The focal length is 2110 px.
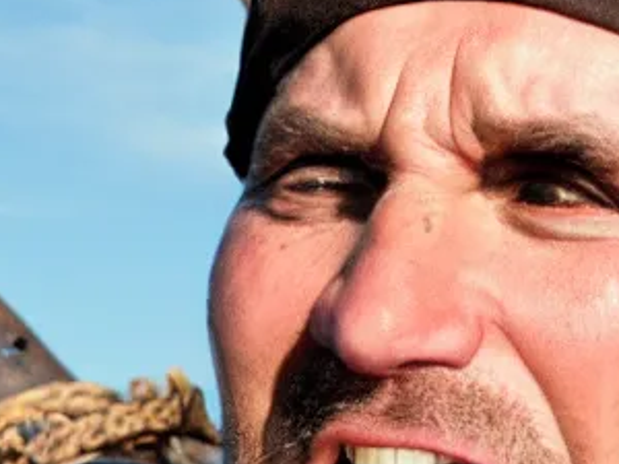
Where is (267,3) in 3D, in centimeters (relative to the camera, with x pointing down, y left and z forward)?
(-28, 5, 262)

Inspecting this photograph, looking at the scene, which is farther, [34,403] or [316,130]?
[34,403]

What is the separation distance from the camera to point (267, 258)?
98.9 inches

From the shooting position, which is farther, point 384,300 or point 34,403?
point 34,403

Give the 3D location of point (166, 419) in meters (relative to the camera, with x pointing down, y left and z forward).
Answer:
(0.28, 0.21, 3.15)

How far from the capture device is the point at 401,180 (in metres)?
2.41

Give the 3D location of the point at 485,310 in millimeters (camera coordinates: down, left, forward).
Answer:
(86, -193, 2301)

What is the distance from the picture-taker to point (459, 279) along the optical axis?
7.56 feet

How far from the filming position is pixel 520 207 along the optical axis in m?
2.39

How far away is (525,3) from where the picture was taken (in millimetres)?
2400

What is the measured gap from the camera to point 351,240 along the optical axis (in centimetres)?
245

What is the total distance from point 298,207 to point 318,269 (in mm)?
120

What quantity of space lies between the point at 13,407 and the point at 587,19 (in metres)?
1.08

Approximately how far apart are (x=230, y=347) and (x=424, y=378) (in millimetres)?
330

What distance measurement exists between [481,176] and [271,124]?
0.31m

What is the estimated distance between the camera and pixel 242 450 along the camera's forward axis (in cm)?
251

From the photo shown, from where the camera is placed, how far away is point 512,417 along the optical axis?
2.29 m

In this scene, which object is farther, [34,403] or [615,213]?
[34,403]

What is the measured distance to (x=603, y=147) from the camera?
7.71 feet

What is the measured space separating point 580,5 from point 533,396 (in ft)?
1.47

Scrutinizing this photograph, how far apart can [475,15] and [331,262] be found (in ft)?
1.09
